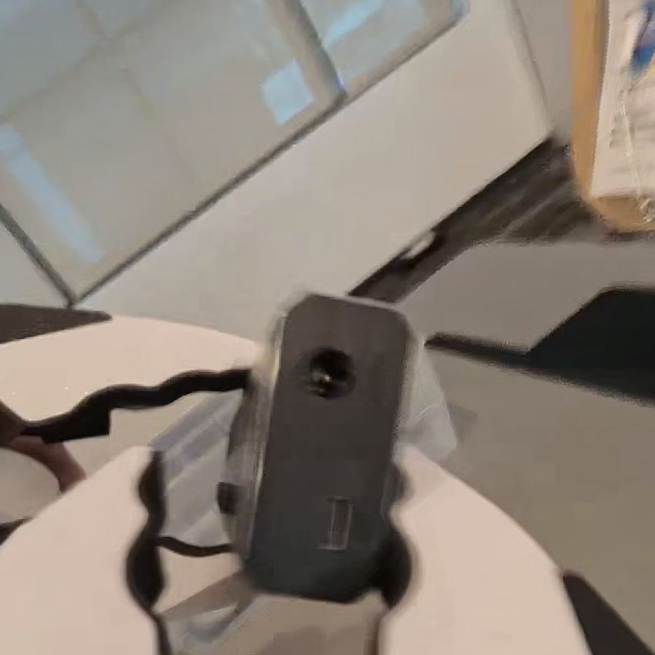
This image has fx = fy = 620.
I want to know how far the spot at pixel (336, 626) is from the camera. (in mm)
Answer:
386 mm
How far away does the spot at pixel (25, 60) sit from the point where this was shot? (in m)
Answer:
2.707 m
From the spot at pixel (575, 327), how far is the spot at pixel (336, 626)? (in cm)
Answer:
33.1 cm
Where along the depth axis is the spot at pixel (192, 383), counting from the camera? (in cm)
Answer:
18.9 cm
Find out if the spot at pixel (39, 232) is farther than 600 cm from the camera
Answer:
no
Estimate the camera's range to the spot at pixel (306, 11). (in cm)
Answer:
315.8 cm
